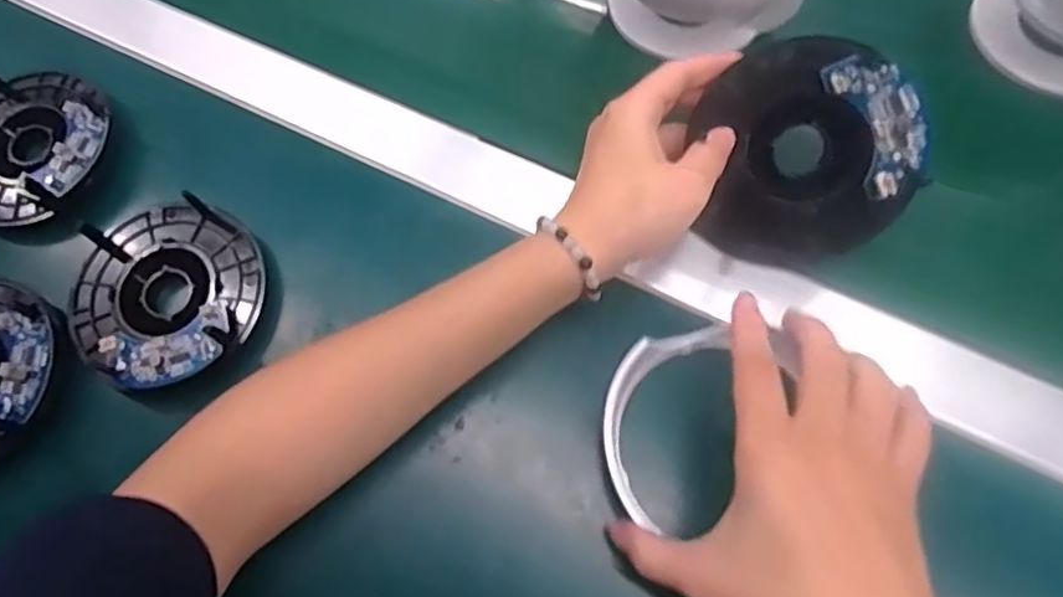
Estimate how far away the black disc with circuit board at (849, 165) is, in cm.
34.7
